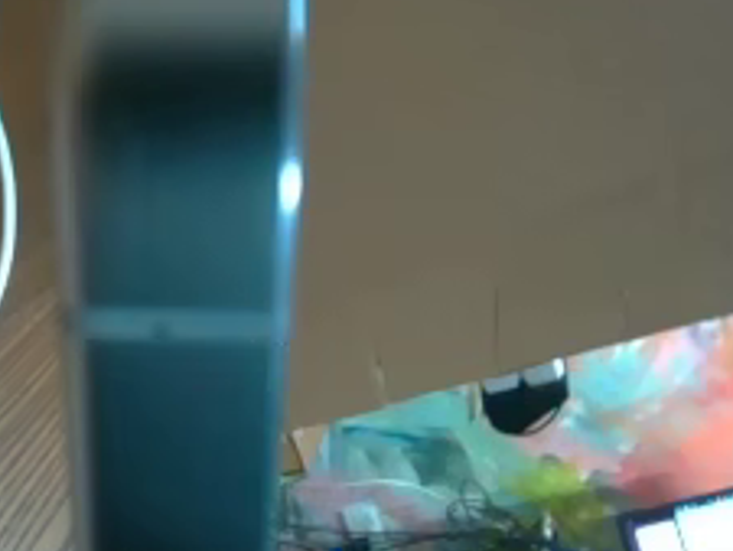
Which of these two is further from the camera: the point at <467, 405>, the point at <532, 83>?
=> point at <467, 405>
Checking: how far is the point at <620, 438> from my camera right now, in m?
=> 2.46
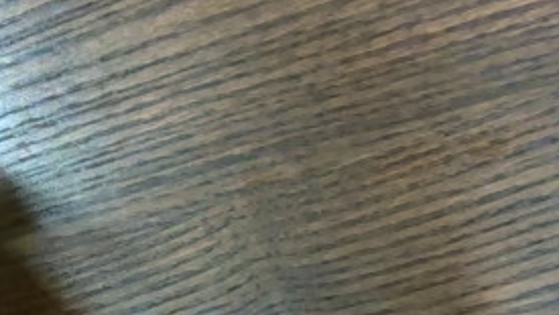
Checking: how far is the point at <212, 88> from my camera right now, in m?
=> 0.10
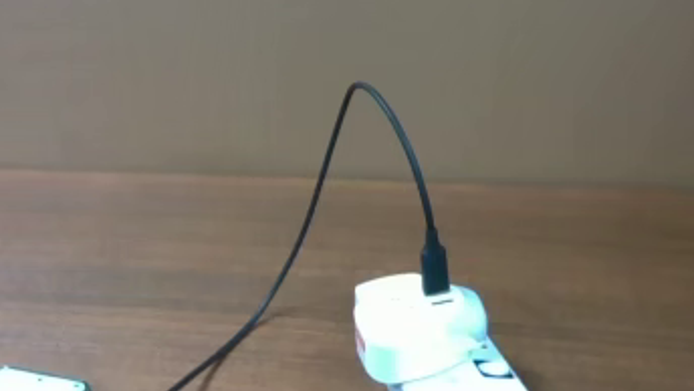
Checking: how far is the point at <200, 323> from my camera right now, in m?
=> 0.45
